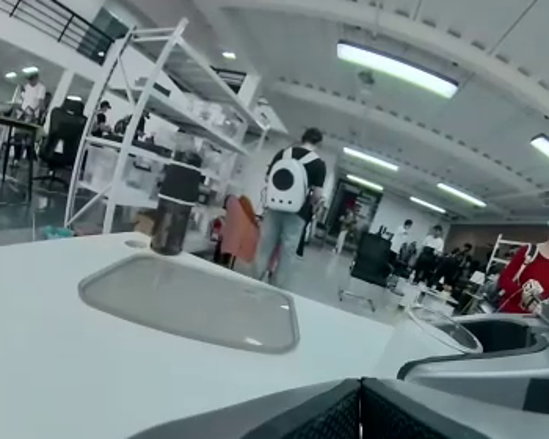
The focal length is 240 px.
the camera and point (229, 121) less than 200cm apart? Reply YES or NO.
NO

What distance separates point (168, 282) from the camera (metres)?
0.471m

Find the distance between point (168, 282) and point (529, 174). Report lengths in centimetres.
474.4cm

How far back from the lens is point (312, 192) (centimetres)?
201.1cm

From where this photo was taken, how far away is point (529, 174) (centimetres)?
242.1cm

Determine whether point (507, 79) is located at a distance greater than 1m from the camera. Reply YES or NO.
YES

